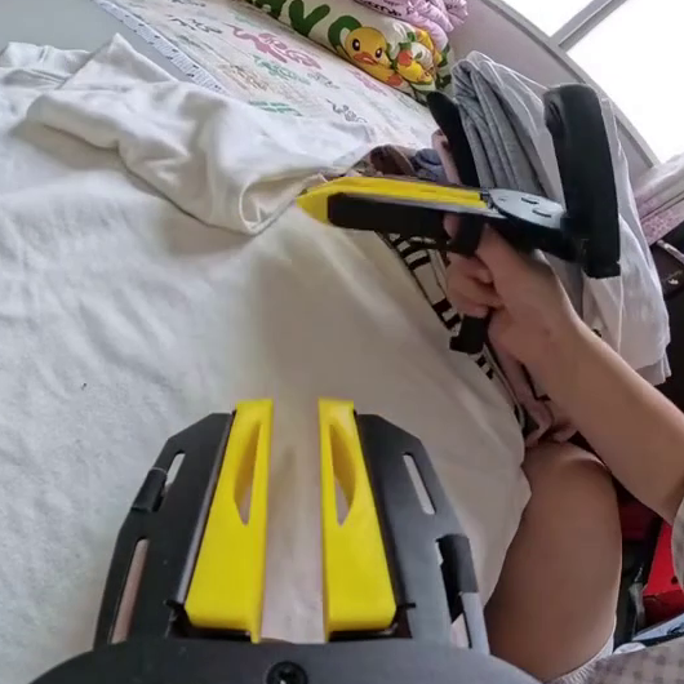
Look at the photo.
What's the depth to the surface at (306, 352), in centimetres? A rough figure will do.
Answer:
Approx. 22 centimetres.
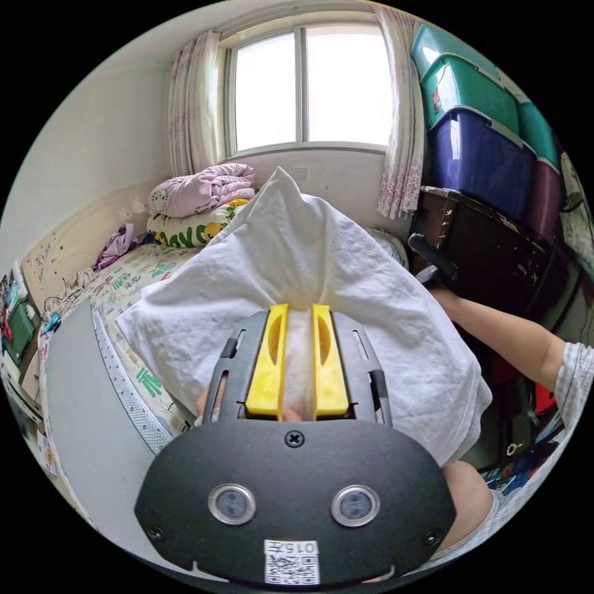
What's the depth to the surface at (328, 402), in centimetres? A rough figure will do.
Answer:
Approx. 6 centimetres.
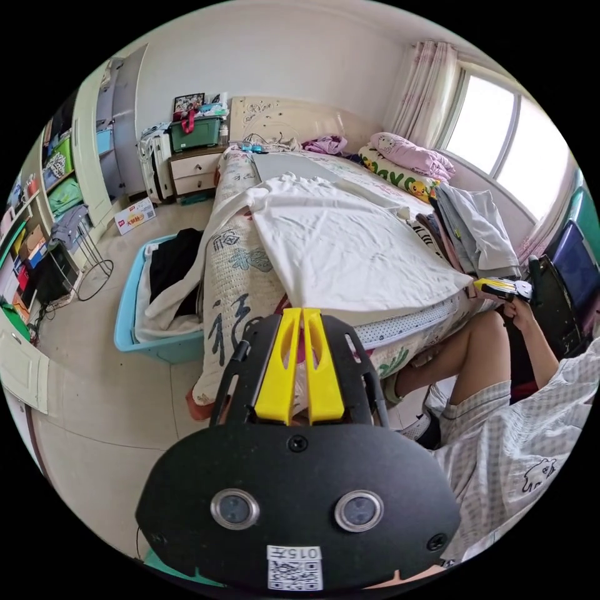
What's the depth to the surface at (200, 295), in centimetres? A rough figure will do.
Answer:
Approx. 51 centimetres.
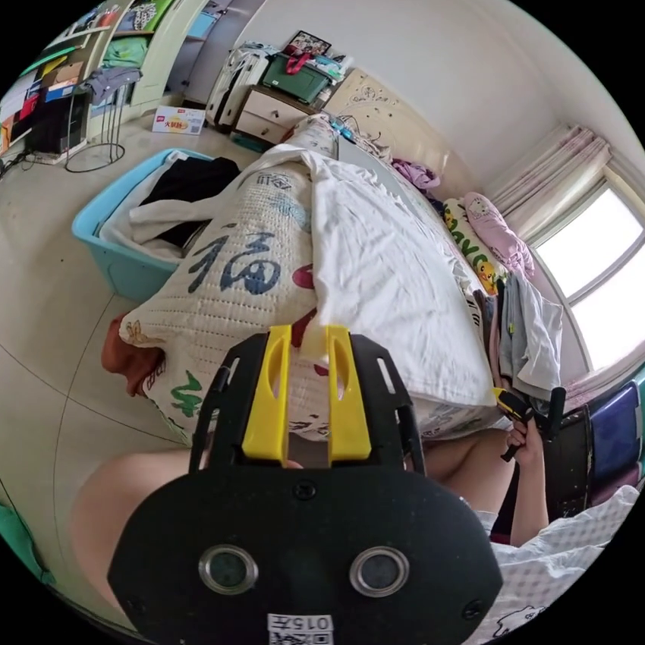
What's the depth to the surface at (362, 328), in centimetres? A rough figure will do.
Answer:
Approx. 22 centimetres.
